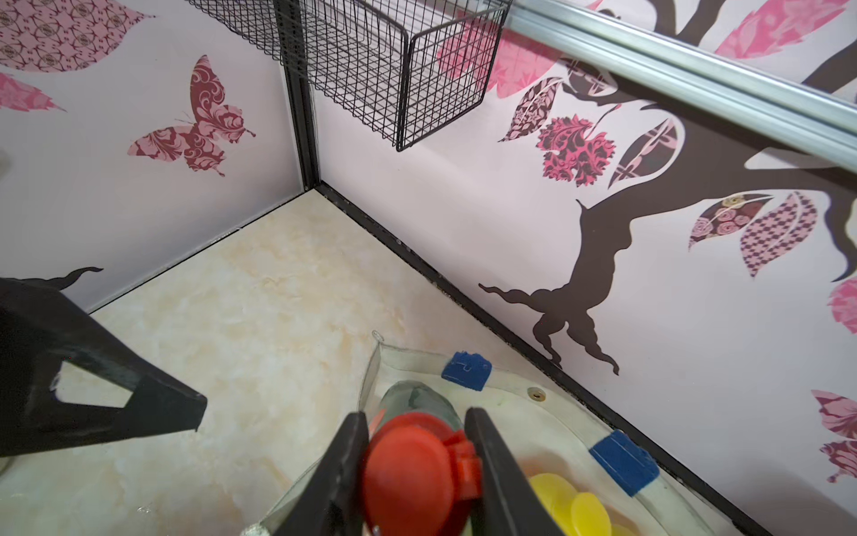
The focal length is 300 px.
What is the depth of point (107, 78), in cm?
37.7
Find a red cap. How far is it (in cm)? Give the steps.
Position in the image: (424, 464)
Opposite edges: (363, 474), (480, 474)
Size in the image = 480 - 363 = 117 px
Actual size ≈ 2.8 cm
Distance = focal length · actual size / size in the image = 300 · 2.8 / 117 = 7.2 cm
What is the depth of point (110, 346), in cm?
12.9
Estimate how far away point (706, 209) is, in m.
0.311
